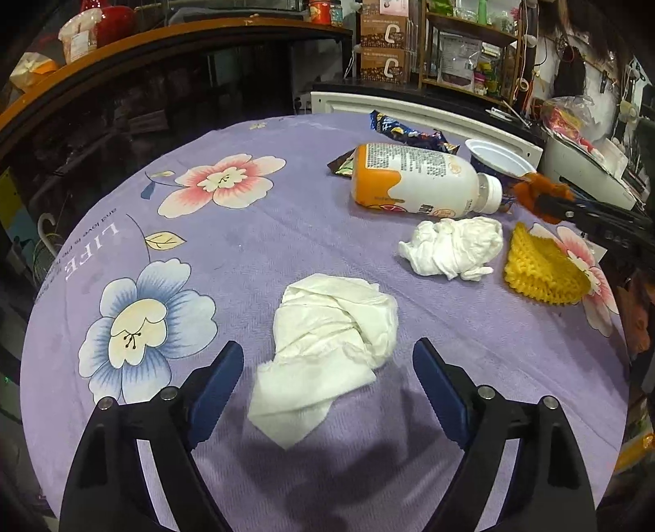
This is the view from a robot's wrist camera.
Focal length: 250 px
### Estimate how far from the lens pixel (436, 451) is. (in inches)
3.8 inches

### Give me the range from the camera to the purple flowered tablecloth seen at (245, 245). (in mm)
198 millimeters

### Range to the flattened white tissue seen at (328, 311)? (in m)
0.134 meters

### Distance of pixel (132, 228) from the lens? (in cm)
22.6 centimeters

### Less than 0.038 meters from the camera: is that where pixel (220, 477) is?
no

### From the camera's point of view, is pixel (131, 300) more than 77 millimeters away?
yes

